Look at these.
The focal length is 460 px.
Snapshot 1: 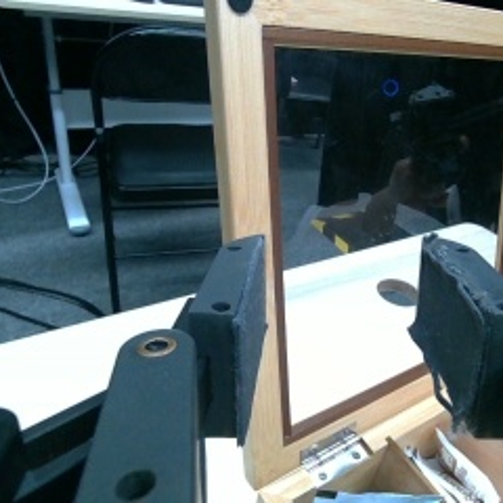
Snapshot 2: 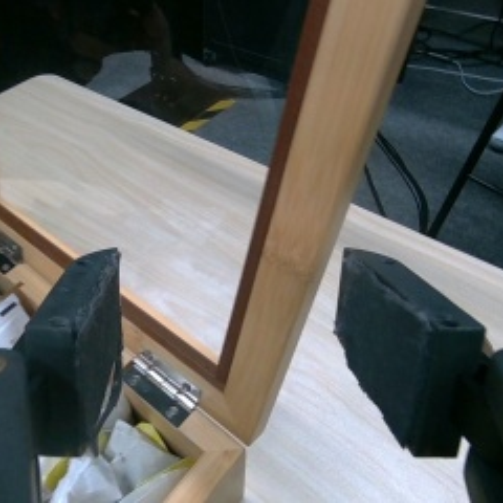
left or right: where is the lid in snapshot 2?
left
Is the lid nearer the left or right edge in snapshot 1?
right
